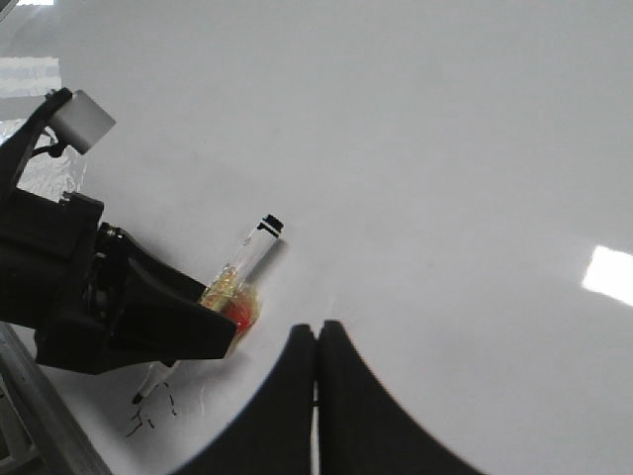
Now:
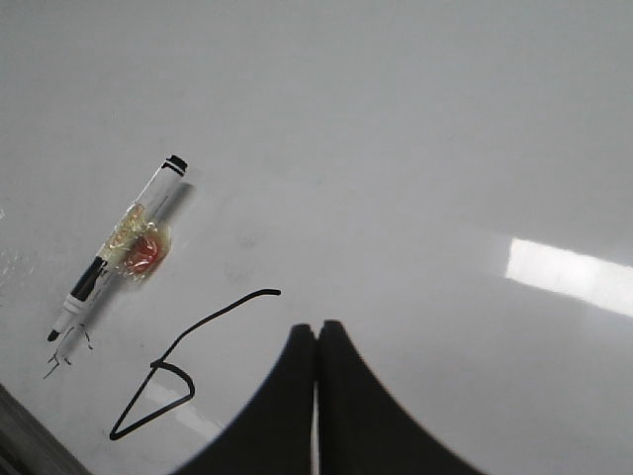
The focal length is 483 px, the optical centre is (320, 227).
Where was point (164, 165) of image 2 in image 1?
[260, 226]
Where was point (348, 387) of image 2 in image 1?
on the gripper
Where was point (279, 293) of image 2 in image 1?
hidden
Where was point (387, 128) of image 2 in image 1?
[517, 213]
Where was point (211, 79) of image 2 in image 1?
[311, 123]
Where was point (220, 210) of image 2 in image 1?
[315, 280]
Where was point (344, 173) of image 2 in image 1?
[461, 262]
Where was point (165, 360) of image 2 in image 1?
hidden
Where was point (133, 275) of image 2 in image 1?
hidden
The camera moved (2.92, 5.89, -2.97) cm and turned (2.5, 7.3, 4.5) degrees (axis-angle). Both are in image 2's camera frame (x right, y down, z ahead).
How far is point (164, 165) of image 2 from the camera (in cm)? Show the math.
In image 1: (260, 226)
Lens distortion: small
Without the rotation = (260, 226) rotated by (-2.5, -7.3, -4.5) degrees = (197, 255)
Disparity in y = 255 − 165 = 90 px
Pixels from centre = 255 − 227 = 28 px
Depth = (focal length × move down − pixels from centre × move ahead) ÷ disparity = (483 × 5.89 − 28 × (-2.97)) ÷ 90 = (2844.87 − (-83.16)) ÷ 90 = 2928.03 ÷ 90 = 32.5 cm
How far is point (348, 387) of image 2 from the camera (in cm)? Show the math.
In image 1: it moves with the camera, so can't triangulate
Depth ≈ 8.4 cm
